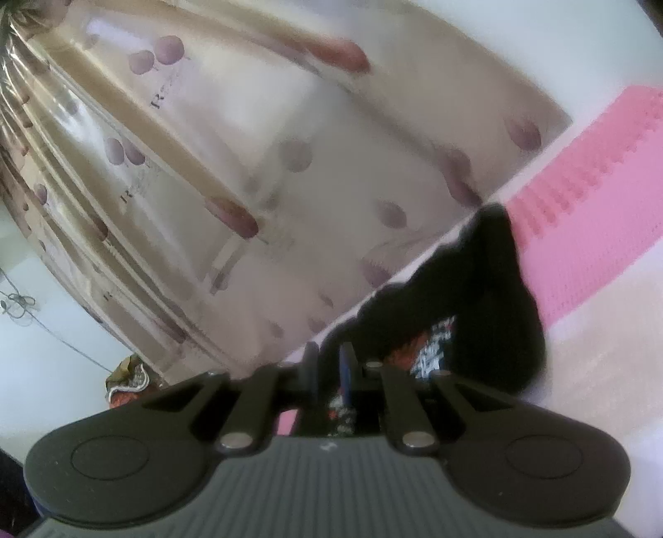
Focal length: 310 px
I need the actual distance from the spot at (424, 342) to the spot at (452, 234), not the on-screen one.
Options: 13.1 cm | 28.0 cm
28.0 cm
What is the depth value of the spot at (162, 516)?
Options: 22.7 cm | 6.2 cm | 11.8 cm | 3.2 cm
3.2 cm
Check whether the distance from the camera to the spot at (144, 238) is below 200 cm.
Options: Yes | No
Yes
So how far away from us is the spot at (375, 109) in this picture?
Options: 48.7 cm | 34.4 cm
48.7 cm
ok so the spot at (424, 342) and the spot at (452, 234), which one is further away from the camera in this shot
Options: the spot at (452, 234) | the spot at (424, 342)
the spot at (452, 234)
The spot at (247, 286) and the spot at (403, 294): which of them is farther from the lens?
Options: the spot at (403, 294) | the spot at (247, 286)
the spot at (247, 286)
